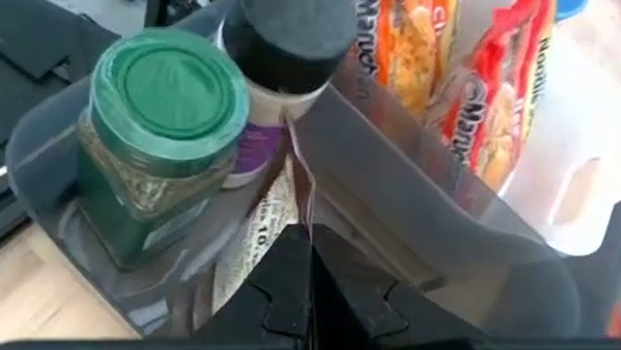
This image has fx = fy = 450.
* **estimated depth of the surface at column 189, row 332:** 7.9 in
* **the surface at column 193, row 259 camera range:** 8.4 in
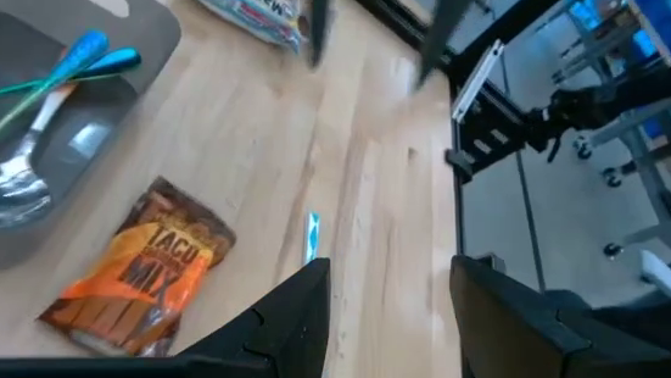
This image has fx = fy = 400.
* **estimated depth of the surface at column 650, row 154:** 137.8 in
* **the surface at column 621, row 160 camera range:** 156.1 in
